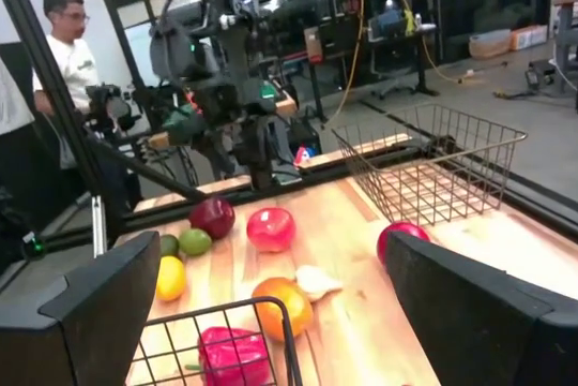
1. Suppose the garlic and the red pepper at (227, 370) trade spots. Would the garlic then be the one farther left in the image?
yes
2. If the photo were cut along a vertical line running between the garlic and the red pepper at (227, 370), which piece would hold the garlic, the left or right one?
right
